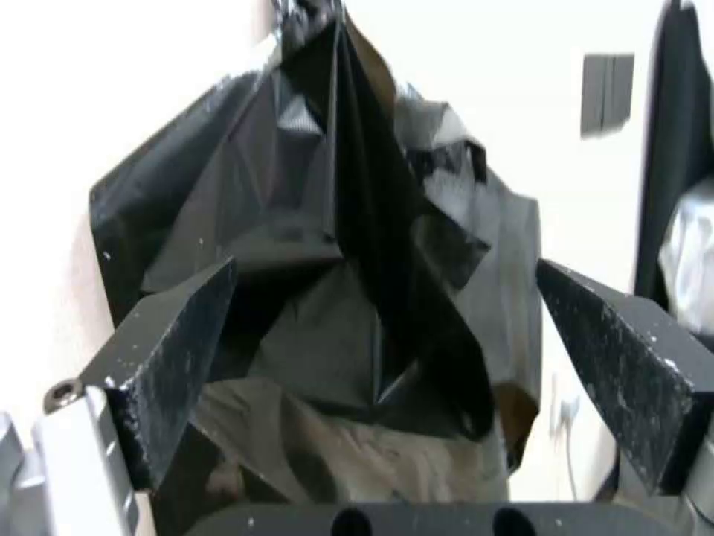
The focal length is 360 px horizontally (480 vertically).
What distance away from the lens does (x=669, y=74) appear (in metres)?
0.590

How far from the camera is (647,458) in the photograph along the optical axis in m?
0.082

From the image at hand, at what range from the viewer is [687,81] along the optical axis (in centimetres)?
59.3

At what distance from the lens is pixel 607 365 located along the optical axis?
93mm

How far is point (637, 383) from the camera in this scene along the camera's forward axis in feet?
0.275

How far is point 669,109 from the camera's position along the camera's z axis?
59.8 centimetres

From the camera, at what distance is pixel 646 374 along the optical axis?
0.081 metres

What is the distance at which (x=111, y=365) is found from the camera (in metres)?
0.075
